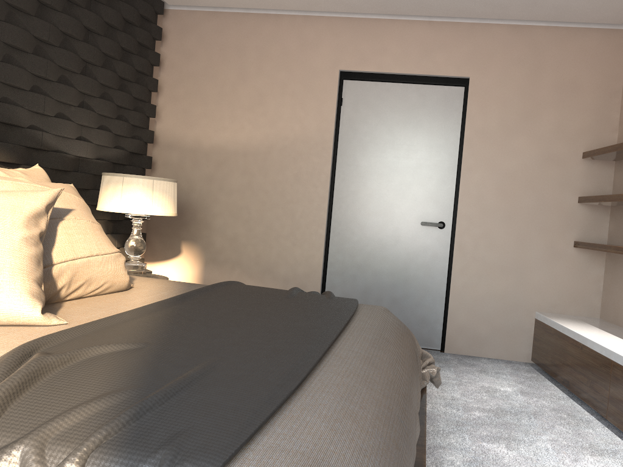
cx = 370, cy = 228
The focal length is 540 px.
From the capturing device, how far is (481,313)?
403 centimetres

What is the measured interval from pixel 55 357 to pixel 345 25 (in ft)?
11.7

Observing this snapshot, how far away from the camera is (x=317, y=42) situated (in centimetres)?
416

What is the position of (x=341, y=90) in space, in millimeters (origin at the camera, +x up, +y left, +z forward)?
(1073, 228, 4182)

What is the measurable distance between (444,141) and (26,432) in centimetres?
356

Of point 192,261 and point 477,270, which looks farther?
point 192,261

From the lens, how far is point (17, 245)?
1435mm

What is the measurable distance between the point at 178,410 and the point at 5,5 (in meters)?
2.67

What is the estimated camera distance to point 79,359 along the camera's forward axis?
114 cm

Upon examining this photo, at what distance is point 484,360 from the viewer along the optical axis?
3.95 m

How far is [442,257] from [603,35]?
2004mm

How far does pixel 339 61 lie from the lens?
414cm

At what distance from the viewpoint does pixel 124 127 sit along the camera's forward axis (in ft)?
12.3

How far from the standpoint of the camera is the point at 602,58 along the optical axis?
3902mm

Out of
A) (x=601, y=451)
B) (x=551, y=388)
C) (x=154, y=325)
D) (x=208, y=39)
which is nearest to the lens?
(x=154, y=325)

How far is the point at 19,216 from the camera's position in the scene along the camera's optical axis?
58.4 inches

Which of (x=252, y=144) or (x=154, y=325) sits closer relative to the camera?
(x=154, y=325)

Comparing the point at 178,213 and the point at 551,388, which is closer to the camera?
the point at 551,388

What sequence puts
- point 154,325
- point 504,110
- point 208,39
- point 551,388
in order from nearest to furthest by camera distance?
1. point 154,325
2. point 551,388
3. point 504,110
4. point 208,39

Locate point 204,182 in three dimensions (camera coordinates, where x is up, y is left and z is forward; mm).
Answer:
(369, 1331, 4287)

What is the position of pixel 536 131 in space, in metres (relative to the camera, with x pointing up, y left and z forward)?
(0.72, -1.23, 3.97)

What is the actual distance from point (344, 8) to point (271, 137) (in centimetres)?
111

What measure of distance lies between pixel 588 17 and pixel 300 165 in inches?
91.8
